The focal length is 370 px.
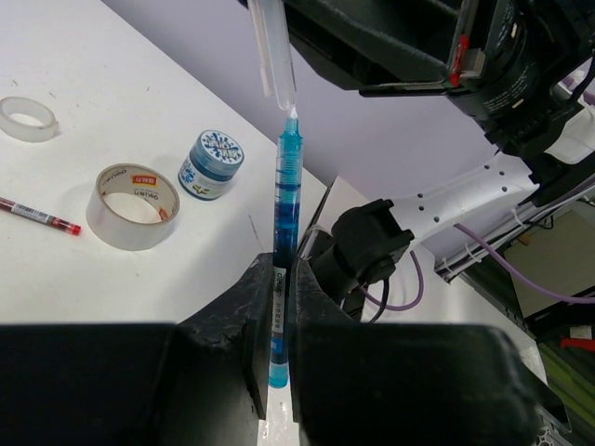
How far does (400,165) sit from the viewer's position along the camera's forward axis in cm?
69.2

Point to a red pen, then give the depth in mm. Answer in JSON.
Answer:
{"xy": [37, 216], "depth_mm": 339}

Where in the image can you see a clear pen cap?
(273, 51)

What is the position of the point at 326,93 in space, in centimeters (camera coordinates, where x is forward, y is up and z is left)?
(65.7, 24.0, -5.3)

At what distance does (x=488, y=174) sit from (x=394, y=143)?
249 mm

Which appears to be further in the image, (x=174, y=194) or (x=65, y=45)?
(x=65, y=45)

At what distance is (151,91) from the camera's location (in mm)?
567

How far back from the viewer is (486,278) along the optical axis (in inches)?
124.28

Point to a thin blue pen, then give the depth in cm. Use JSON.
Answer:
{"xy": [285, 200], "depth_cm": 13.7}

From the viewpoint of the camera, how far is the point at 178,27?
2.174ft

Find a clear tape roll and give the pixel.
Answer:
[28,119]

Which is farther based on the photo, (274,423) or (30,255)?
(30,255)

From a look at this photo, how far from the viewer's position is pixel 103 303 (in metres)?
0.334

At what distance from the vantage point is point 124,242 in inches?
14.57

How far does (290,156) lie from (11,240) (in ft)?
1.038

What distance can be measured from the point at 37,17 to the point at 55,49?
7.0 cm

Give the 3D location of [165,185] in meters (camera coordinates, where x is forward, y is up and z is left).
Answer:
(0.412, 0.046, 0.150)

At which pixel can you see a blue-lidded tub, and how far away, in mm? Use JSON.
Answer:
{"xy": [212, 163], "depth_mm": 448}

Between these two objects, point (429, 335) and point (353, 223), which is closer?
point (429, 335)

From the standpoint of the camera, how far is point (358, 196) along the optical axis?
2.419 feet

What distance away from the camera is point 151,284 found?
37.3cm

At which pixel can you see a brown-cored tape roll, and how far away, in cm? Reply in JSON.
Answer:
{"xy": [135, 205], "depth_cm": 42.1}

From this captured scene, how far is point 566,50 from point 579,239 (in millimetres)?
3214
